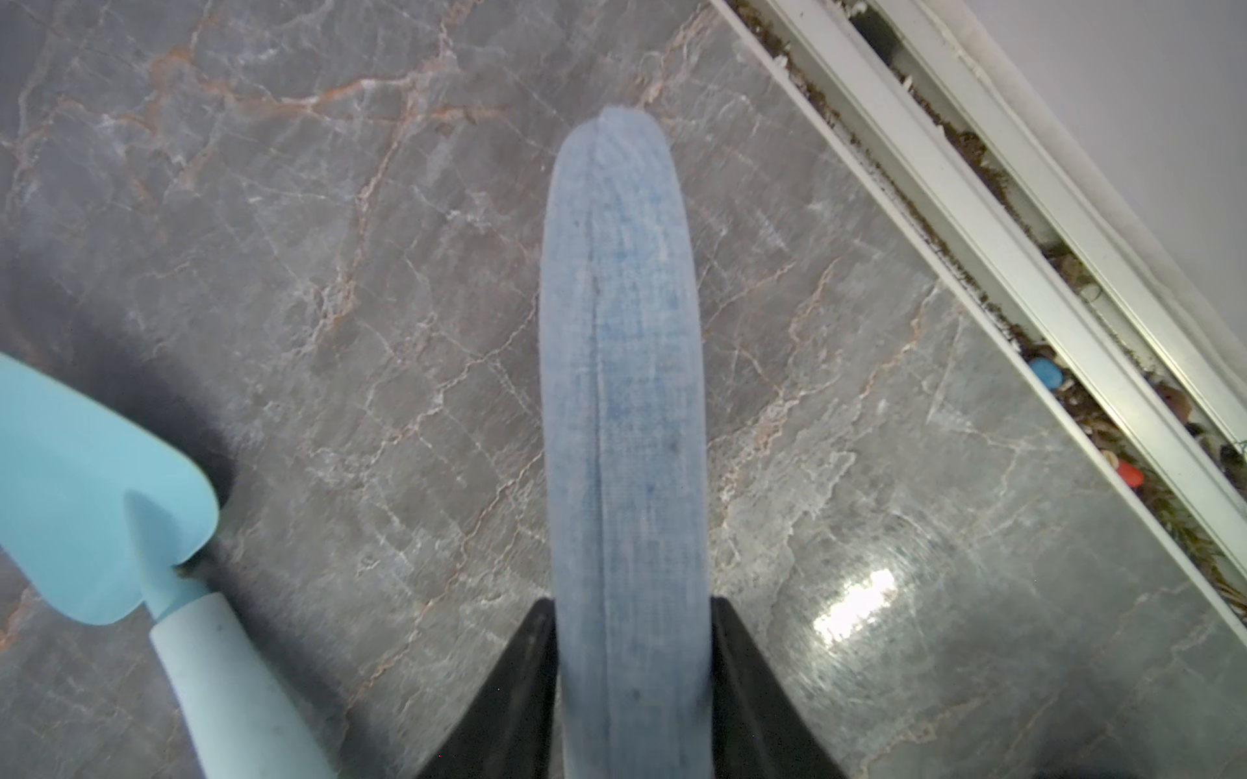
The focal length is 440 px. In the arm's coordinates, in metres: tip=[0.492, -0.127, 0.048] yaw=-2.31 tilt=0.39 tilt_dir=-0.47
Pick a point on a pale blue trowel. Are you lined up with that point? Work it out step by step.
Pale blue trowel: pixel (106, 498)
Going straight down, the gripper lands at: (640, 550)
Gap right in the picture ≈ -0.160 m
Gap up in the picture ≈ 0.012 m
Picture right, in the arm's axes = (cos(yaw), sin(yaw)) = (cos(-2.31), sin(-2.31)) = (-0.674, -0.739)
Picture up, in the arm's axes = (-sin(yaw), cos(yaw)) = (0.739, -0.674)
Move = gap right · picture right + gap up · picture up = -0.160 · (-0.674, -0.739) + 0.012 · (0.739, -0.674) = (0.117, 0.110) m
Goal = tip + move = (0.492, -0.127) + (0.117, 0.110) = (0.609, -0.017) m
Distance to move = √(0.117² + 0.110²) = 0.161 m
Lined up (within 0.02 m)? 0.161 ≥ 0.02, so no
